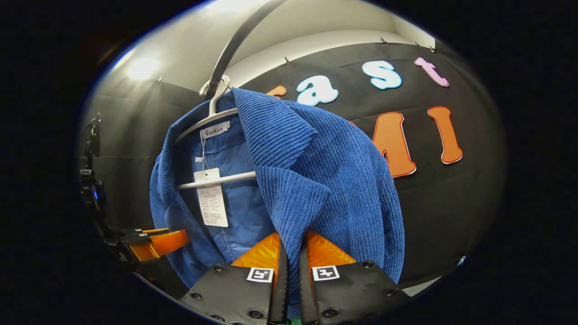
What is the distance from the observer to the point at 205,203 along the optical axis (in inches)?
7.74

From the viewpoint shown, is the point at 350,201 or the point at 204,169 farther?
the point at 204,169

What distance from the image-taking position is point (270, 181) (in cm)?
12.5

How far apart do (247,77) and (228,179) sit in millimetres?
1497

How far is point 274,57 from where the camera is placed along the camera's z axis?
41.83 inches

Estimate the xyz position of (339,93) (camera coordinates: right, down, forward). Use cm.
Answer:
(26.6, -44.1, 64.7)

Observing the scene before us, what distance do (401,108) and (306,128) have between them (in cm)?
68.0

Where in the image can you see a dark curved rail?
[230,49]

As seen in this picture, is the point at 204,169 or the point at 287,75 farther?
the point at 287,75

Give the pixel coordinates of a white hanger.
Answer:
[212, 118]

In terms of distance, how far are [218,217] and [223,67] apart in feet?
0.87

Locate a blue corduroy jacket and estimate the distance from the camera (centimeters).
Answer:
(347, 180), 14.0 centimeters

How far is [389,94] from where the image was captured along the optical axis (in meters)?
0.51

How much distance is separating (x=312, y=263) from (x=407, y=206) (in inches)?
26.68

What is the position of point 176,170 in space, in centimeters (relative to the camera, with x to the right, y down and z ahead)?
(-19.7, 0.8, 19.4)

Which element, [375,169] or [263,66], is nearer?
[375,169]

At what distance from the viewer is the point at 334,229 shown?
13.5cm

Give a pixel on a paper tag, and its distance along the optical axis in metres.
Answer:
(212, 200), 0.195 metres

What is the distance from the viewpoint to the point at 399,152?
502 mm

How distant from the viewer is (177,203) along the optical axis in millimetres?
179

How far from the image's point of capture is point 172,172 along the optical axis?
0.17 metres
